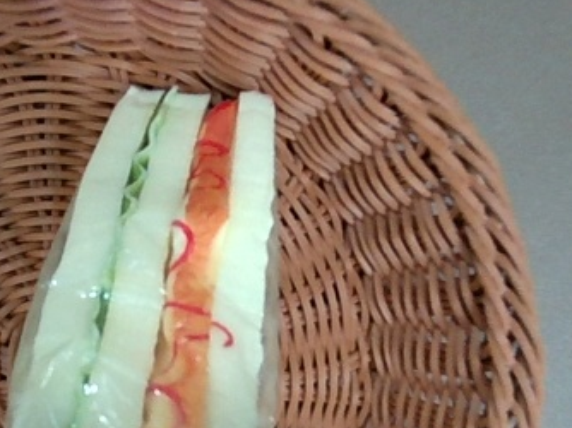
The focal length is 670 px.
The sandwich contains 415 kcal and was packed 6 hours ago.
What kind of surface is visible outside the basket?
A plain, smooth-looking grey surface is visible outside the basket.
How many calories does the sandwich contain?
The sandwich contains 415 kcal.
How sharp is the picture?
The picture is somewhat soft and grainy, with fine details slightly blurred.
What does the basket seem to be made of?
Woven brown wicker or a wicker-like material
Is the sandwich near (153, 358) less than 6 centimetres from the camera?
No
